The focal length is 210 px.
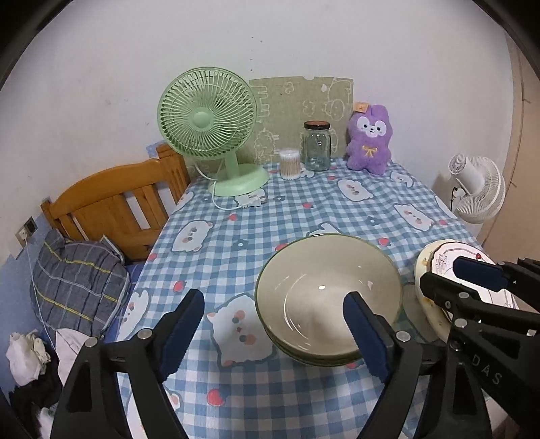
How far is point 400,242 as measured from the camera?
1.053ft

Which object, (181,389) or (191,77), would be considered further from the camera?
(191,77)

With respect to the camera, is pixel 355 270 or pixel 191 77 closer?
pixel 355 270

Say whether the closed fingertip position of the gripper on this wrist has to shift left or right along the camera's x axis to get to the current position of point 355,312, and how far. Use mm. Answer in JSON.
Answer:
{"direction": "right", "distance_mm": 42}

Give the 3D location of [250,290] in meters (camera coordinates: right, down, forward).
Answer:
(-0.031, 0.079, 0.290)

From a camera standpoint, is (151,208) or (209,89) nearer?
(209,89)

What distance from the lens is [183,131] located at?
1.184ft

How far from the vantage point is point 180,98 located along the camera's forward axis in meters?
0.313

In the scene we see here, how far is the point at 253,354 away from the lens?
0.218 metres

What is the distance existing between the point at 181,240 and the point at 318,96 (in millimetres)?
546

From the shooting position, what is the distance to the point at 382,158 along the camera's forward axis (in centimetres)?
50.9

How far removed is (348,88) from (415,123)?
296 mm

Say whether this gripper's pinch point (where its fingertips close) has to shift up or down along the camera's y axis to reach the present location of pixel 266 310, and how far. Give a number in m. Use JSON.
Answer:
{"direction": "down", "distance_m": 0.026}

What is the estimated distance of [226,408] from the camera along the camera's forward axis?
0.166 metres

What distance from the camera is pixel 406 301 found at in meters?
0.238

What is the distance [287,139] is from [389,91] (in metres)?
0.400

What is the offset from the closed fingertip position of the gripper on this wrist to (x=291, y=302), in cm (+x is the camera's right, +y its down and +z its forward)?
(1.8, 2.7, 5.3)

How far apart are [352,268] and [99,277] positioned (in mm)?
873

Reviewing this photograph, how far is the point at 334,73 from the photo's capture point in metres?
0.454

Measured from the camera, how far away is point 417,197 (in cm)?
43.5

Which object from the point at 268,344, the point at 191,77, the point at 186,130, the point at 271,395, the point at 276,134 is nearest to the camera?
the point at 271,395

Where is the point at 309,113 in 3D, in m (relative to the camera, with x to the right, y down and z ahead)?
(0.113, -0.371, 0.543)

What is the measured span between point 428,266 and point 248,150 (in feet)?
1.900

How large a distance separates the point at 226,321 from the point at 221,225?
0.213 m

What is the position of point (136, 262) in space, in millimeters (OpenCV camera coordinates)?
(-666, 128, 853)

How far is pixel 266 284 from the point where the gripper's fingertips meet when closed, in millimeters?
50

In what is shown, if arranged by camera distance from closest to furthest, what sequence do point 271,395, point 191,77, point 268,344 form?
point 271,395 → point 268,344 → point 191,77
